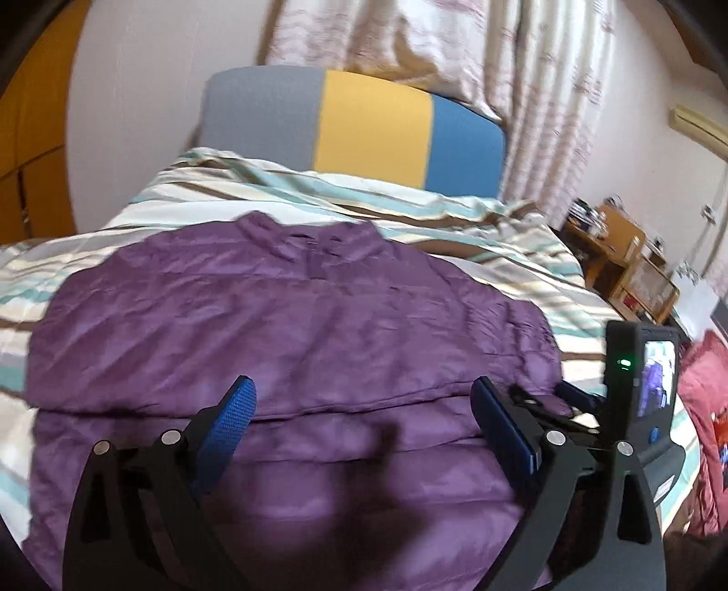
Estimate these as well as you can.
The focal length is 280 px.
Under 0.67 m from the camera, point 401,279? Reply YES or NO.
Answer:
YES.
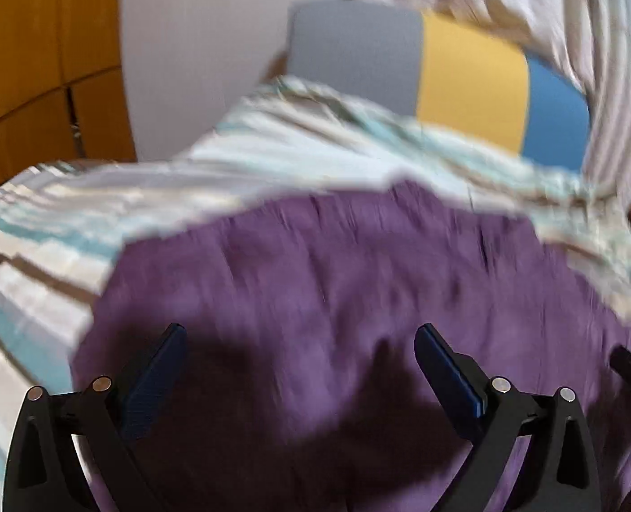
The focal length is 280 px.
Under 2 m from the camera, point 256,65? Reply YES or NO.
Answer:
YES.
